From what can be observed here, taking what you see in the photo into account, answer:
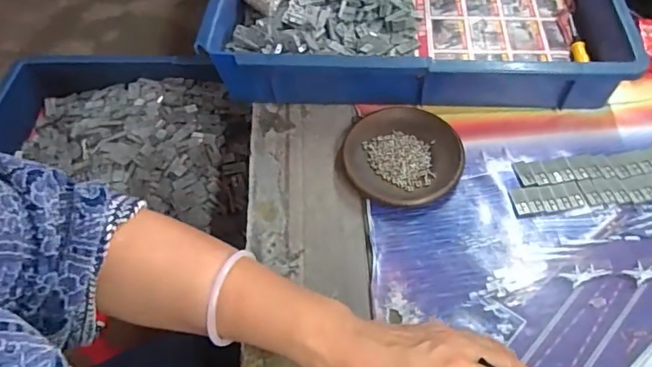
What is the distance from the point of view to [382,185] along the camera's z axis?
467 mm

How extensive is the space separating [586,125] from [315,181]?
0.944ft

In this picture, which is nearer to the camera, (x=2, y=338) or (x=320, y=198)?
(x=2, y=338)

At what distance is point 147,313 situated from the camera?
37.7cm

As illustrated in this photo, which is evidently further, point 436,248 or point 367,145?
point 367,145

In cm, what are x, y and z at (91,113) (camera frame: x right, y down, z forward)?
(-31.6, -9.8, 74.8)

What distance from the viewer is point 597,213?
43.7 centimetres

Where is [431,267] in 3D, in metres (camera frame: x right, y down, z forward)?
(0.092, 0.072, 0.428)

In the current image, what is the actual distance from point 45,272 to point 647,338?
428 millimetres

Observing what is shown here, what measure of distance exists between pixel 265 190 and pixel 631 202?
347mm

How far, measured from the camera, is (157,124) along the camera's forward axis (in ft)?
2.254

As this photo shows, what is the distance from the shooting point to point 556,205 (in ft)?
1.464

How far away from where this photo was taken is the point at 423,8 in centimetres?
60.5

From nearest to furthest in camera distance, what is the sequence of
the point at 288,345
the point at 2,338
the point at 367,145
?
the point at 2,338 → the point at 288,345 → the point at 367,145

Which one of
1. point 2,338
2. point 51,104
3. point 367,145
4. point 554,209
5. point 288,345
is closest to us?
point 2,338

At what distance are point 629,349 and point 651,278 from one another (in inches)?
2.71

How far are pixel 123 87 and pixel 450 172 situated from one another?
1.699ft

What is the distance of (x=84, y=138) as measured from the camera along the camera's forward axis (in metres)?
0.715

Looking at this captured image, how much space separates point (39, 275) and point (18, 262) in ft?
0.053

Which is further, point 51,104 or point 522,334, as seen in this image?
point 51,104

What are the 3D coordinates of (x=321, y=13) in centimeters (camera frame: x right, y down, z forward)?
(-0.4, -18.6, 54.8)

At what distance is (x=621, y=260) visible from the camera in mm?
413

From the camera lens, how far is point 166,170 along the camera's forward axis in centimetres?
65.6
